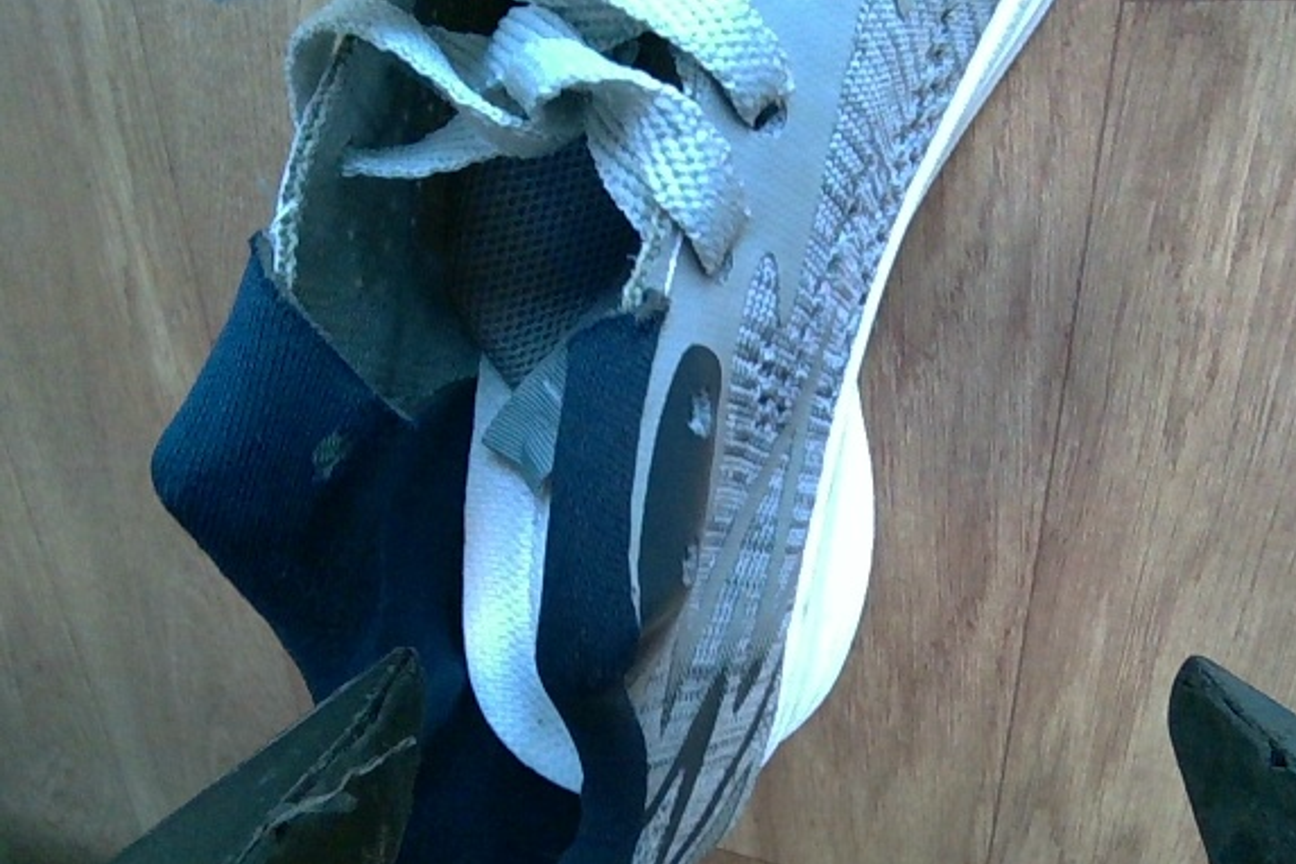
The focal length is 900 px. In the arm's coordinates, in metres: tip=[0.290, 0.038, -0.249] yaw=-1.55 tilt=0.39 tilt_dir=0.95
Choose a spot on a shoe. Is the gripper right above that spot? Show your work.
Shoe: at (611, 173)
Where the gripper would land: (901, 469)
Offset right in the picture ~ -0.017 m
Offset up in the picture ~ 0.053 m
Picture right, in the arm's axes = (cos(yaw), sin(yaw)) = (cos(-1.55), sin(-1.55)) = (0.021, -1.000)
Picture up, in the arm's axes = (-sin(yaw), cos(yaw)) = (1.000, 0.021)
Move = offset right * picture right + offset up * picture up = -0.017 * (0.021, -1.000) + 0.053 * (1.000, 0.021) = (0.053, 0.018) m
Goal = tip + move = (0.290, 0.038) + (0.053, 0.018) = (0.343, 0.056) m
Distance to move = sqrt(0.053**2 + 0.018**2) = 0.056 m
Lined up (within 0.02 m)? 0.056 >= 0.02, so no
